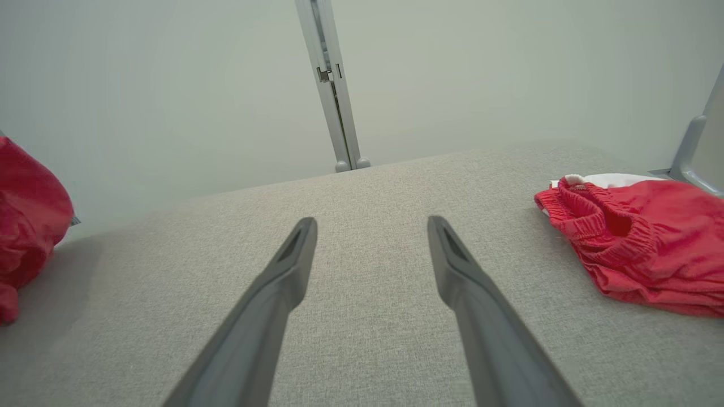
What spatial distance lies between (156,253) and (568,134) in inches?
38.87

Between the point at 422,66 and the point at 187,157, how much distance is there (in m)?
0.726

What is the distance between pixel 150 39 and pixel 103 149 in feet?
1.269

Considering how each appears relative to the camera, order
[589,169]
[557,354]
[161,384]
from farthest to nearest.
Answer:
[589,169] → [161,384] → [557,354]

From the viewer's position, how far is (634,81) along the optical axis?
685 mm

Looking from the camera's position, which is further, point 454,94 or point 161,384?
point 454,94

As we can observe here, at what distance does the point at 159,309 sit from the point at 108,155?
0.828 m

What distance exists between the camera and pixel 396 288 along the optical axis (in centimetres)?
25.4

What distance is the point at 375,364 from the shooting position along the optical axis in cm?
20.6

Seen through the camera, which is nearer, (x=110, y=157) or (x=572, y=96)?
(x=572, y=96)

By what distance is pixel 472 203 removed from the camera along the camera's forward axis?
1.113 feet

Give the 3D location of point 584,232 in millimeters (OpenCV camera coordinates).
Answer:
(180, 23, 220)

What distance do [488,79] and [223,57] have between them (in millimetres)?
677

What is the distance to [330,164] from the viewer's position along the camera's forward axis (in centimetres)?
85.2

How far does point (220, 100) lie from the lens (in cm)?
74.8

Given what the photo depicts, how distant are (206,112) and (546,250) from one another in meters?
0.842

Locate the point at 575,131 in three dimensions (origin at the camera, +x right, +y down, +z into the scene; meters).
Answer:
(0.605, -0.201, 0.766)

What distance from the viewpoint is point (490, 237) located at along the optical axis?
0.286 m

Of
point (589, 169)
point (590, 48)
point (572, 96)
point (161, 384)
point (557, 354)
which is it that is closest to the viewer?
point (557, 354)

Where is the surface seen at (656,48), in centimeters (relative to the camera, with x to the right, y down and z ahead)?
(73.4, -38.3, 63.8)

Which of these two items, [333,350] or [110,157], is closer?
[333,350]

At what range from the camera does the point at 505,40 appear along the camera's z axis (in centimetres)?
65.9

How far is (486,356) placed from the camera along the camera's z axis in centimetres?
6.1
